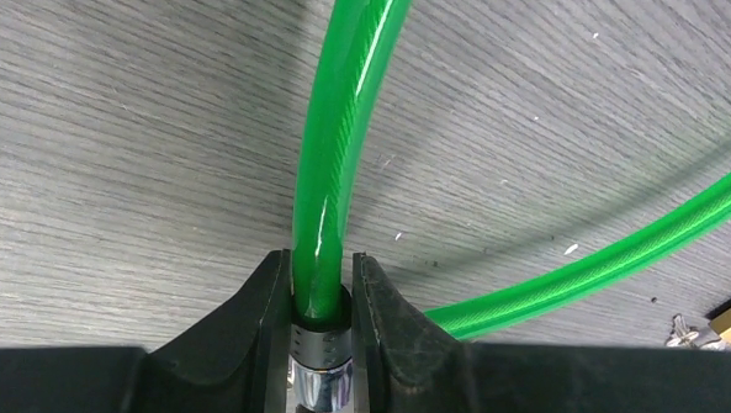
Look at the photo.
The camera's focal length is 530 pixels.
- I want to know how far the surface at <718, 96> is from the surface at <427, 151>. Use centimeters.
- About 9.9 centimeters.
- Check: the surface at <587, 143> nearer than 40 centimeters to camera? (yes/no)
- Yes.
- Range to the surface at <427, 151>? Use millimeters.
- About 148 millimeters.
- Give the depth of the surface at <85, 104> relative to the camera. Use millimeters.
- About 106 millimeters.
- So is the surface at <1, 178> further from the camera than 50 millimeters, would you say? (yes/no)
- Yes.
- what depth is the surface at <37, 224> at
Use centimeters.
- About 12.2 centimeters.
